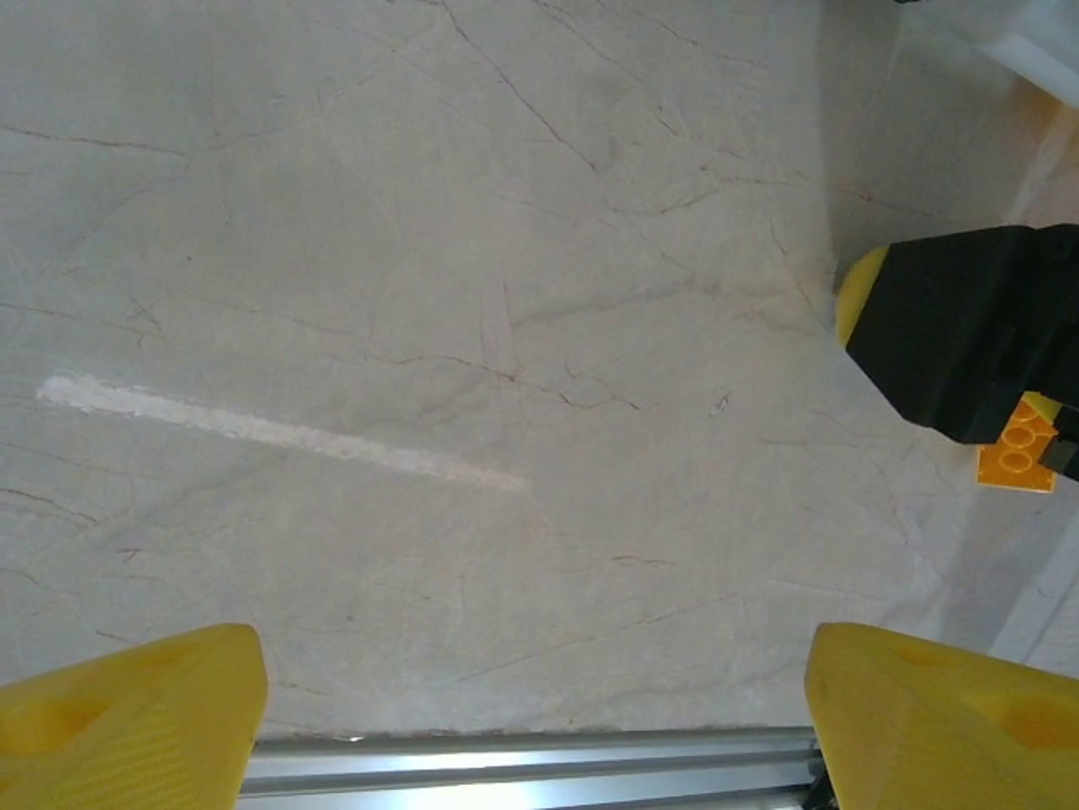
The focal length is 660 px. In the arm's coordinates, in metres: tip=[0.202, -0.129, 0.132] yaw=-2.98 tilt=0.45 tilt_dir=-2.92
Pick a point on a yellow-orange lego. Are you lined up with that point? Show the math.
Yellow-orange lego: pixel (1017, 448)
Spot straight below the gripper: (354, 377)
Error right in the picture ≈ 0.296 m
Error up in the picture ≈ -0.078 m
Picture right, in the arm's axes = (cos(yaw), sin(yaw)) = (cos(-2.98), sin(-2.98)) = (-0.987, -0.161)
Picture up, in the arm's axes = (-sin(yaw), cos(yaw)) = (0.161, -0.987)
Move = error right × picture right + error up × picture up = 0.296 × (-0.987, -0.161) + (-0.078) × (0.161, -0.987) = (-0.305, 0.029) m
Goal = tip + move = (0.202, -0.129) + (-0.305, 0.029) = (-0.103, -0.100) m
Length of the move = √((-0.305)² + 0.029²) = 0.306 m
Lined up (within 0.02 m)? 0.306 ≥ 0.02, so no
